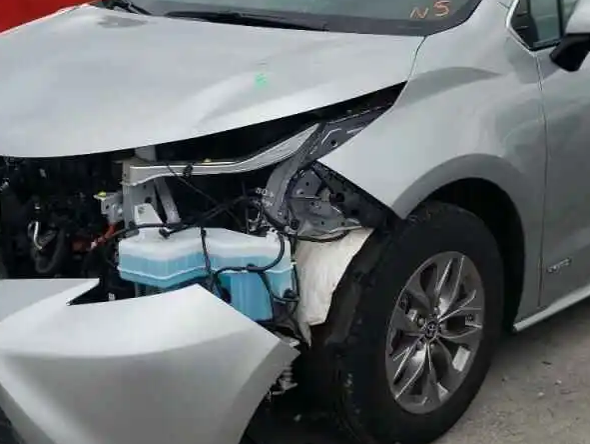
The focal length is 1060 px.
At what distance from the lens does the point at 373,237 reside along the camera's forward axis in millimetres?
2922

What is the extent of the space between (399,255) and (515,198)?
60 cm

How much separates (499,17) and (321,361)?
4.16 ft

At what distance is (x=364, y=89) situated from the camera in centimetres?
299

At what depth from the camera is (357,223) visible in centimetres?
289

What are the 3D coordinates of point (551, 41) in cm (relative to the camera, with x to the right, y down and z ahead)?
(86, -60, 352)

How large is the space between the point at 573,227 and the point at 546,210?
0.73 feet

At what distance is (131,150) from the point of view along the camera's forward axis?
2.85m

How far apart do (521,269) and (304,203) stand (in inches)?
37.7

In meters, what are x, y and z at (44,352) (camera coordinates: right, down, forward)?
(-0.59, 0.31, 2.49)

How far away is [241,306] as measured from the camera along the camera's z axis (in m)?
2.73

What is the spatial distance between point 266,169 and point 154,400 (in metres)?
0.78

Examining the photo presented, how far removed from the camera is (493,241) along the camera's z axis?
3292mm

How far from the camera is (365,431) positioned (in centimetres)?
307

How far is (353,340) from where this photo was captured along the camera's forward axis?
9.46ft

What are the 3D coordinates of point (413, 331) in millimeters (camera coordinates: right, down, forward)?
(350, 322, 3120)

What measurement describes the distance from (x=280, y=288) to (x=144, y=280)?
1.18ft

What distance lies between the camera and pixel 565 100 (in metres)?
3.51
